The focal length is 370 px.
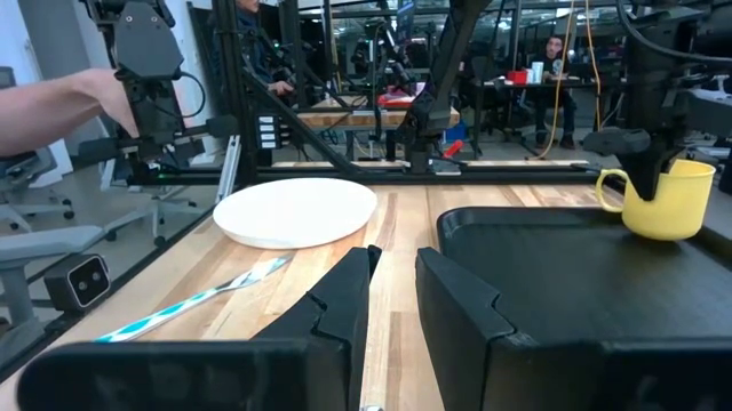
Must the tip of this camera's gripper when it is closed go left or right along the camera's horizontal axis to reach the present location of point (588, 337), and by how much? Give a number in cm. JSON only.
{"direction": "right", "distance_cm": 18.4}

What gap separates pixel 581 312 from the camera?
35.9 cm

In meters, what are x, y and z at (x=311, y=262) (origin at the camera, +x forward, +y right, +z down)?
(0.474, -0.068, 0.073)

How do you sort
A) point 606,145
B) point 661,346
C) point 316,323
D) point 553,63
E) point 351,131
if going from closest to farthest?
point 661,346, point 316,323, point 606,145, point 351,131, point 553,63

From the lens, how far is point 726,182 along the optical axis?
2.81m

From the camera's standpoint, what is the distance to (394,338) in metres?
0.34

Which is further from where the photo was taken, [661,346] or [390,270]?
[390,270]

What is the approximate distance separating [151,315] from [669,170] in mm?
609

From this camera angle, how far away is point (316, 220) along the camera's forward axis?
1.971 ft

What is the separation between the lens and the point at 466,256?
467 mm

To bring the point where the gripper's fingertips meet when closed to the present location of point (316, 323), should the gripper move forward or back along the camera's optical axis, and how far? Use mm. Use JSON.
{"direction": "back", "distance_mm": 46}

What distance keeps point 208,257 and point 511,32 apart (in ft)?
12.37

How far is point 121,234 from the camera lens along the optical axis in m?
2.52

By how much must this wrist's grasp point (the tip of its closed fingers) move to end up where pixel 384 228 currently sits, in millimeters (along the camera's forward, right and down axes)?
(451, 19, 17)

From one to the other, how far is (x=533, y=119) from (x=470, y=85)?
0.78m

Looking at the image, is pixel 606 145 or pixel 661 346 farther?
pixel 606 145

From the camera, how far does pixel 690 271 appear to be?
416 millimetres

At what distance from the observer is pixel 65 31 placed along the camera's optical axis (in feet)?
11.19

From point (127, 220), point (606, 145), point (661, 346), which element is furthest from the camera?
point (127, 220)

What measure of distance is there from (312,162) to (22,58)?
152.77 inches

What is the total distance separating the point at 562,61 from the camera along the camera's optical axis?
336.8cm

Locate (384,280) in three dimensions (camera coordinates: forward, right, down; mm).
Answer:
(431, 23, 87)

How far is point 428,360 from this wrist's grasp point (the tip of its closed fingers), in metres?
0.24

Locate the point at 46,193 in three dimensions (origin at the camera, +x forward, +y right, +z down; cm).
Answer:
(320.1, -277.6, -10.0)

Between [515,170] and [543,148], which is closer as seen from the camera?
[515,170]

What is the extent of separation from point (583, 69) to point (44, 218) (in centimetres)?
471.2

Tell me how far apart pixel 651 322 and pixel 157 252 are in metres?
0.58
